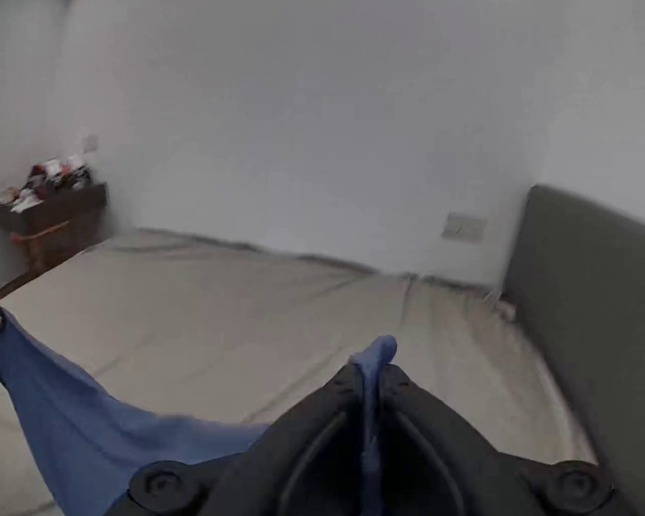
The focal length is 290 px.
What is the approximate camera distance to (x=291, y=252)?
132.3 cm

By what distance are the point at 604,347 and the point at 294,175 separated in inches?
48.07

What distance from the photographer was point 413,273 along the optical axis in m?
1.230

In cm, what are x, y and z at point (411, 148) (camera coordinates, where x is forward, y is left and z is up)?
(103.9, -33.8, 43.0)

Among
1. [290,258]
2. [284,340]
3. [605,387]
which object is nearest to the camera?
[605,387]

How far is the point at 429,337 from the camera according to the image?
852 millimetres

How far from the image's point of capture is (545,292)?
0.753 m

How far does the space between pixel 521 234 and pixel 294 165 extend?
3.267 ft

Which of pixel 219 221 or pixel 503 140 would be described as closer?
pixel 503 140

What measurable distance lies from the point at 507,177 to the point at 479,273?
45.0cm

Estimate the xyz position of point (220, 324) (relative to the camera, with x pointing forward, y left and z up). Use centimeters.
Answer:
(82.8, 31.1, -19.6)

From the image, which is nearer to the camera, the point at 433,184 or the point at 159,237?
the point at 433,184

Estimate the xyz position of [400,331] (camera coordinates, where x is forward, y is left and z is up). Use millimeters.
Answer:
(878, -244, -236)

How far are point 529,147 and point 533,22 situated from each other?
577 millimetres

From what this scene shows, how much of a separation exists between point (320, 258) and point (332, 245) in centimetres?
8.7

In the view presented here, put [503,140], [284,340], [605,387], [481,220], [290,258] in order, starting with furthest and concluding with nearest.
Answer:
[290,258]
[481,220]
[503,140]
[284,340]
[605,387]

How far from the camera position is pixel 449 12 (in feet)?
2.572

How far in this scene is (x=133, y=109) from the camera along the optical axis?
1.235 m

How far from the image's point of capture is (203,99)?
3.759 feet

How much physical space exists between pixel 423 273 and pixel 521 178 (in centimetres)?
60.1

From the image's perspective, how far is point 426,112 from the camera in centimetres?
97.0

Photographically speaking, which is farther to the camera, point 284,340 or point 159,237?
point 159,237

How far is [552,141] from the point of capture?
865mm
